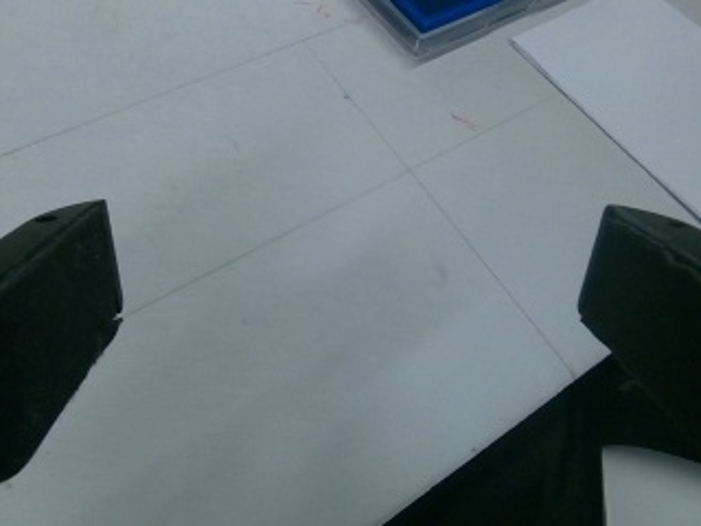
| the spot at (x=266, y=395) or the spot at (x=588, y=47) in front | the spot at (x=266, y=395) |
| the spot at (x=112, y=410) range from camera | 156 mm |
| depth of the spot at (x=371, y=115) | 226 mm |
